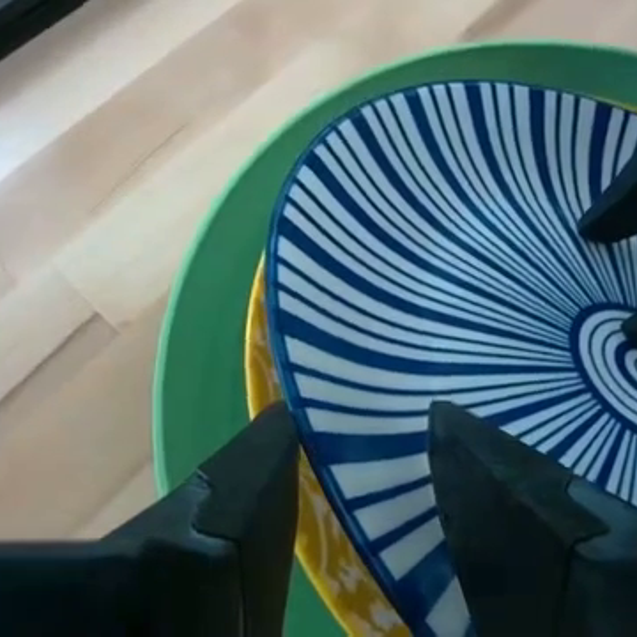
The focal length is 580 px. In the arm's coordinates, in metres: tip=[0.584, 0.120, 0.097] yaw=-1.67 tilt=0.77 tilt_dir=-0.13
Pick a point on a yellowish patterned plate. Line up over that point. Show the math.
Yellowish patterned plate: at (319, 542)
Where the gripper would land: (355, 451)
Gap right in the picture ≈ -0.008 m
Gap up in the picture ≈ -0.020 m
Picture right, in the arm's axes = (cos(yaw), sin(yaw)) = (cos(-1.67), sin(-1.67)) = (-0.099, -0.995)
Picture up, in the arm's axes = (-sin(yaw), cos(yaw)) = (0.995, -0.099)
Move = gap right * picture right + gap up * picture up = -0.008 * (-0.099, -0.995) + (-0.020) * (0.995, -0.099) = (-0.019, 0.010) m
Target = tip + move = (0.584, 0.120) + (-0.019, 0.010) = (0.565, 0.130) m
Distance to move = sqrt((-0.019)^2 + 0.010^2) = 0.021 m
Lined up before the move (within 0.02 m)? 0.021 >= 0.02, so no
